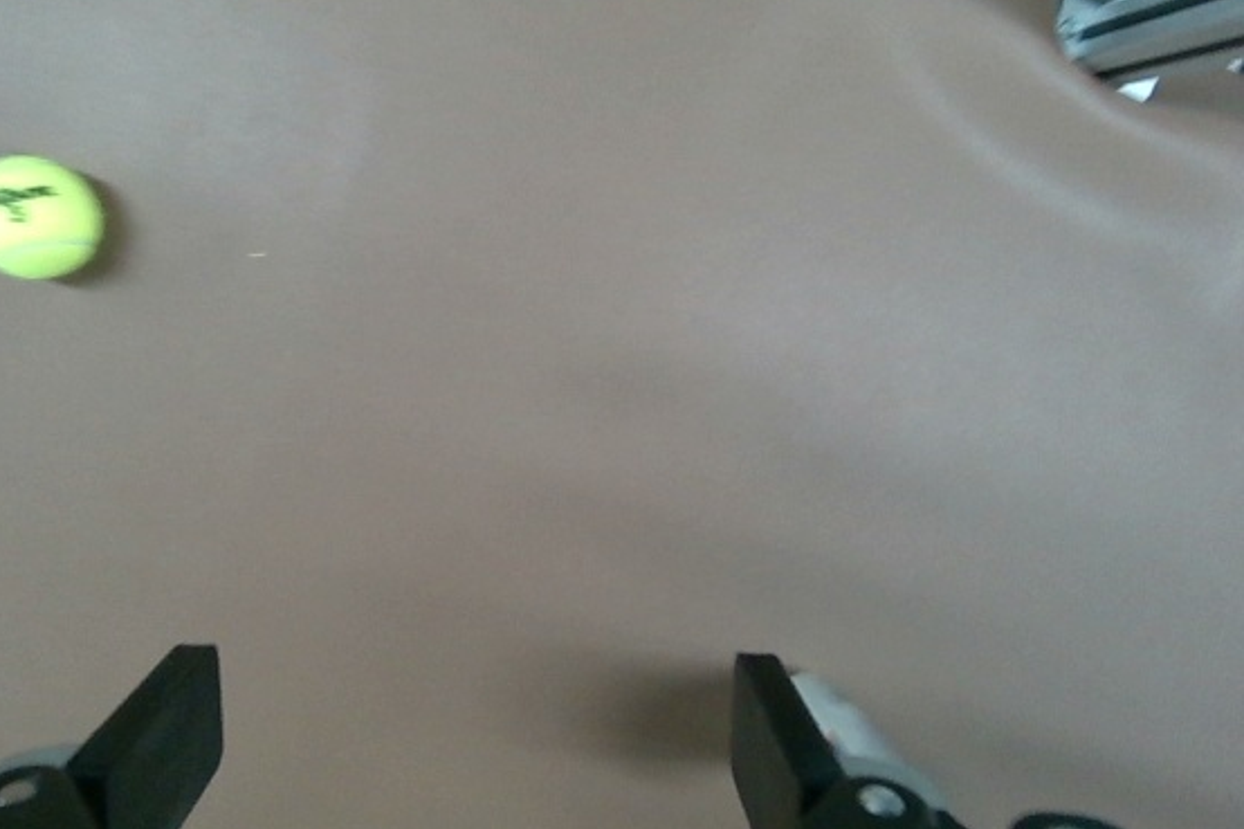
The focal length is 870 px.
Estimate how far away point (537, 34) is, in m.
0.529
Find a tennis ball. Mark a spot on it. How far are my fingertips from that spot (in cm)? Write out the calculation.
Where the fingertips would meet: at (477, 700), depth ~ 16.4 cm
Tennis ball: at (28, 214), depth ~ 46.7 cm
Ahead = object depth - fingertip depth = 46.7 - 16.4 = 30.3 cm
Right of the fingertips ~ -26.2 cm
Down from the fingertips ~ -14.7 cm
Total distance = sqrt(ahead**2 + right**2 + down**2) = sqrt(30.3**2 + (-26.2)**2 + (-14.7)**2) = 42.7 cm
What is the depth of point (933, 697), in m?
0.621
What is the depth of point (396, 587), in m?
0.577
